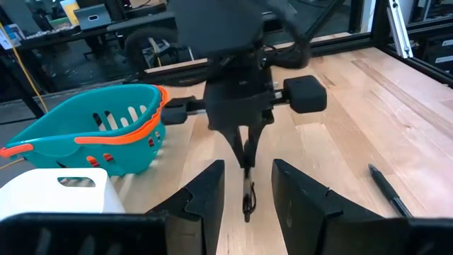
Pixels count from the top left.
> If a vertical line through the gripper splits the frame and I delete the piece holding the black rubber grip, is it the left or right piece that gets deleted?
right
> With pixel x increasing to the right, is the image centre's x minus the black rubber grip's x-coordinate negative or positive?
negative
